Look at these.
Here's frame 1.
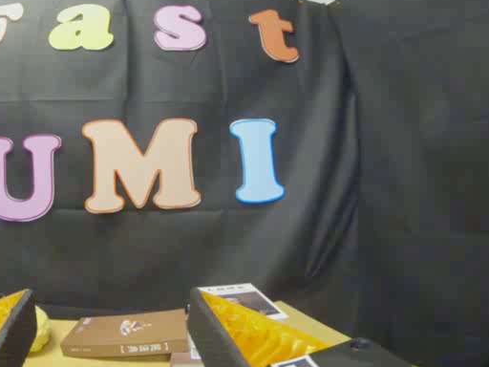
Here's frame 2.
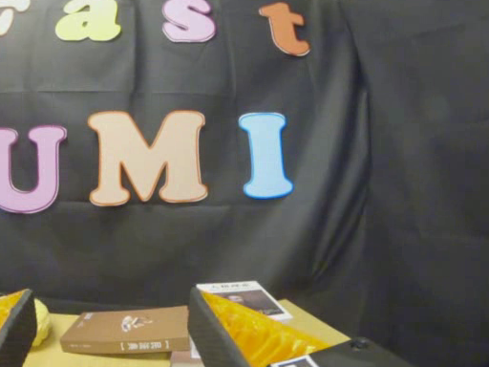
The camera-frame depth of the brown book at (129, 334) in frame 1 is 54.4 centimeters.
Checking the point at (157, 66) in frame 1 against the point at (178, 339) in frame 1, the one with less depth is the point at (178, 339) in frame 1.
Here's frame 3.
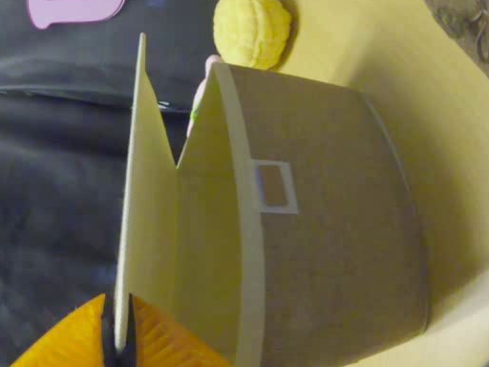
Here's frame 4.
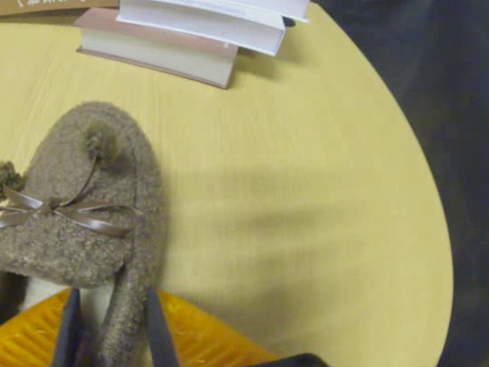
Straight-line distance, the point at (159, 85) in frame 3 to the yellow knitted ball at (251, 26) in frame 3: 65.2 centimeters.
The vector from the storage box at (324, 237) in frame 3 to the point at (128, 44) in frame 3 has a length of 88.6 centimeters.
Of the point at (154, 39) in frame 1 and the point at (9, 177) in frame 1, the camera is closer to the point at (9, 177) in frame 1.
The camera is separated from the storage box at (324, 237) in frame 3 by 17.3 centimeters.
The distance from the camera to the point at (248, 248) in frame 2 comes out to 99.6 centimeters.
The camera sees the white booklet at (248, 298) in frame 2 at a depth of 66.3 centimeters.
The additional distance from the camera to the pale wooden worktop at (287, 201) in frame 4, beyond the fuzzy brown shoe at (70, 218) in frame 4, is 11.7 centimeters.
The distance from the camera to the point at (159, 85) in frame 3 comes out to 96.5 centimeters.
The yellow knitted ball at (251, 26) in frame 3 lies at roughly 39.8 centimeters from the camera.
